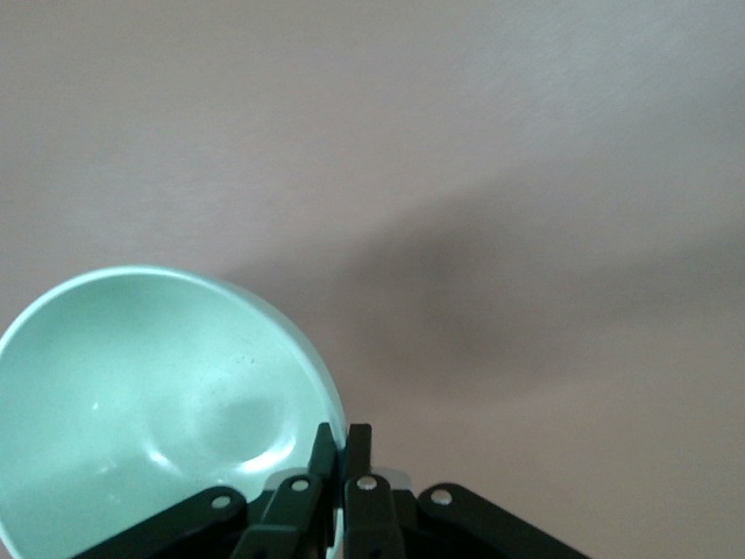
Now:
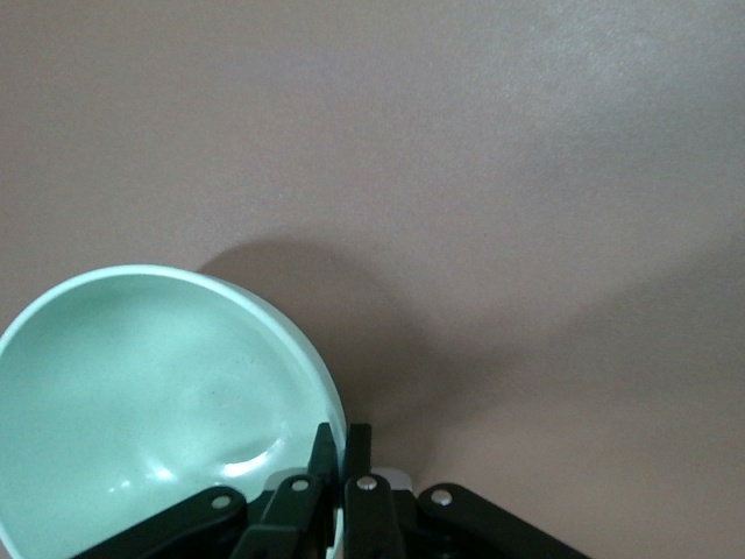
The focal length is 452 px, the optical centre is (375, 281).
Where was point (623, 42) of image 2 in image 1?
[327, 280]
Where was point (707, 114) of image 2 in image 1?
[364, 326]
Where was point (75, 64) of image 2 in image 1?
[34, 212]
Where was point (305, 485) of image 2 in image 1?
on the gripper
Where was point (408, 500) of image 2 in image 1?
on the gripper
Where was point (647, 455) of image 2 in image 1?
hidden
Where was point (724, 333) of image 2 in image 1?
hidden
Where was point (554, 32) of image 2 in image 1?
[294, 266]
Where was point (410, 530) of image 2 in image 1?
on the gripper
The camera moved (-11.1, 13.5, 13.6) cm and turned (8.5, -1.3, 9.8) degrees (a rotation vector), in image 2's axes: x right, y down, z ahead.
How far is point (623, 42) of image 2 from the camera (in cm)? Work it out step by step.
In image 1: (327, 280)
Lens distortion: small
Without the rotation = (327, 280) rotated by (-8.5, 1.3, -9.8) degrees = (343, 355)
Parallax in y = 355 - 42 = 313 px
Pixels from centre = 355 - 281 = 74 px
Depth = (focal length * move down - pixels from centre * move ahead) / parallax = (452 * 13.5 - 74 * 13.6) / 313 = (6102 - 1006.4) / 313 = 5095.6 / 313 = 16.3 cm
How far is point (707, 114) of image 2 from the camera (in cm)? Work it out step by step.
In image 1: (364, 326)
Lens distortion: small
Without the rotation = (364, 326) rotated by (-8.5, 1.3, -9.8) degrees = (388, 395)
Parallax in x = 388 - 707 = -319 px
Pixels from centre = 388 - 375 = 13 px
Depth = (focal length * move right - pixels from centre * move ahead) / parallax = (452 * (-11.1) - 13 * 13.6) / (-319) = (-5017.2 - 176.8) / (-319) = -5194 / (-319) = 16.3 cm
